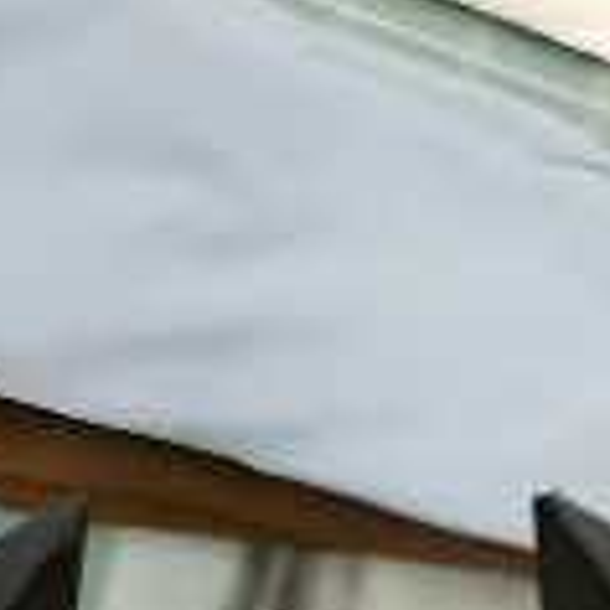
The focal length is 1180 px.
How much distance separates the camera from the spot at x=416, y=199? (Unit: centimeters) No need to be exact. Leave out the unit. -> 42
How far away from the viewer does the spot at x=333, y=2 sit? (Unit: centimeters) No need to be exact. Leave out the unit. -> 45
At what distance from the camera does the spot at x=504, y=2 appear? (Unit: centimeters) No need to be exact. Leave out the unit. -> 45
If I'm looking through this camera, how far away is the spot at x=136, y=80? (Unit: centimeters) No need to be exact. Leave out the unit. -> 40
